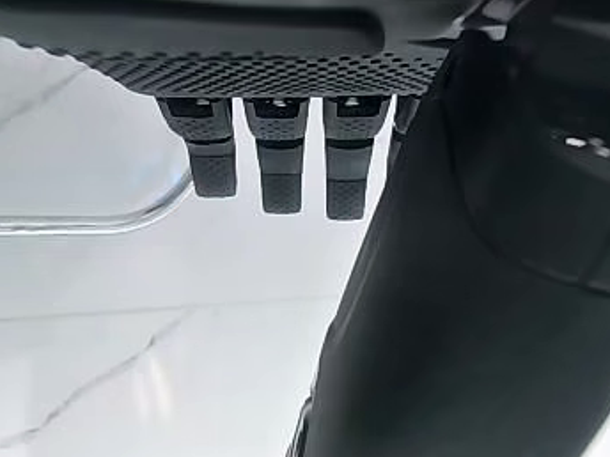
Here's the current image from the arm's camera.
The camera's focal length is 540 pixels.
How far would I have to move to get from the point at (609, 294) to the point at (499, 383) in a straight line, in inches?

0.7 inches

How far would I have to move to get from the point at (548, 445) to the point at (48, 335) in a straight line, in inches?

25.5 inches

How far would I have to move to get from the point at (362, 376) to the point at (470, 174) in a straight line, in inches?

1.4 inches

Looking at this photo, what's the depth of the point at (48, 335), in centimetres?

62.7 centimetres

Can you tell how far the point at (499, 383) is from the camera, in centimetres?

6.9 centimetres

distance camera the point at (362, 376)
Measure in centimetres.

7.9 centimetres

